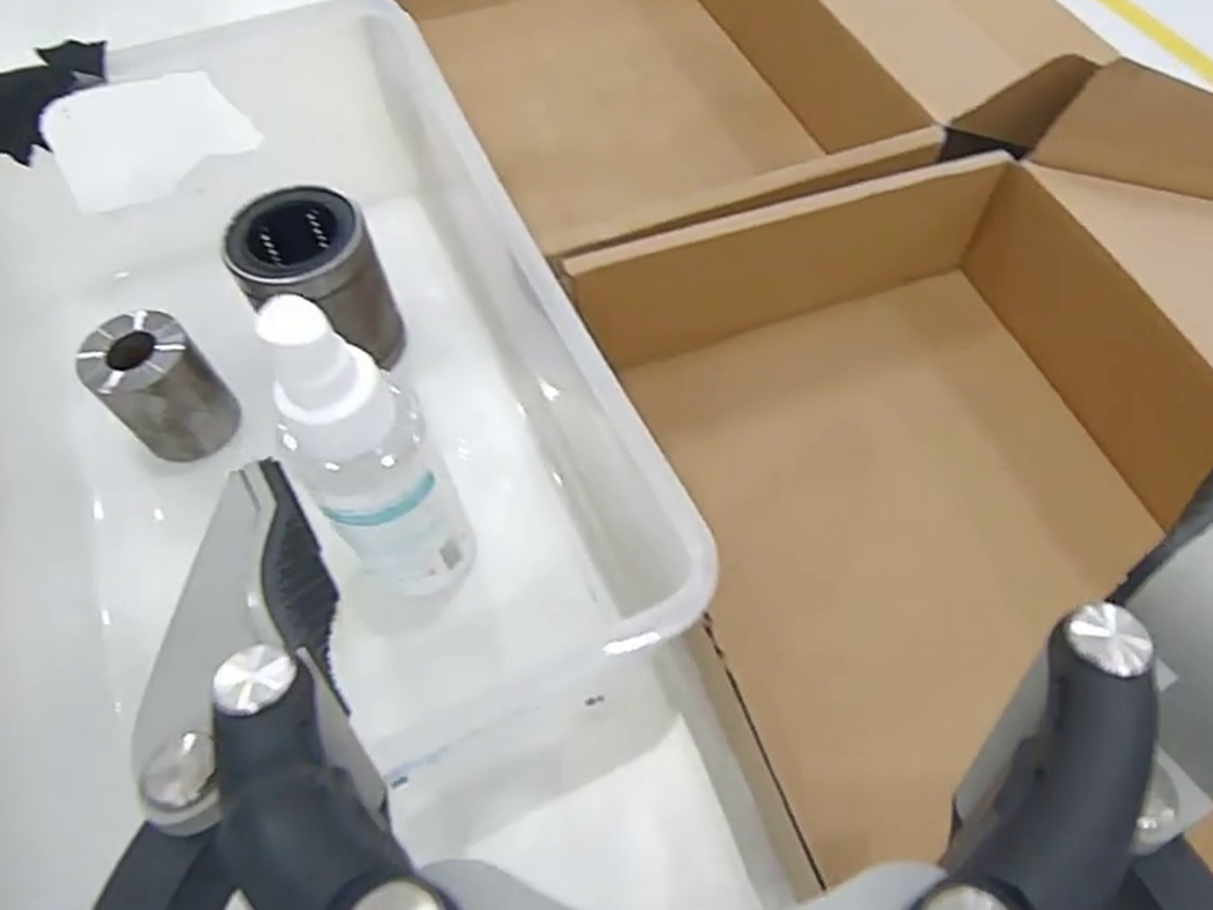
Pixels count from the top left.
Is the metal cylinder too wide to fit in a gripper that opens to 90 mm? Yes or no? No.
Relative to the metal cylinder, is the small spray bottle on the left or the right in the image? right
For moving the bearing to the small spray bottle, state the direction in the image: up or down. down
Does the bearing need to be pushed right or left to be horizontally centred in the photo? right
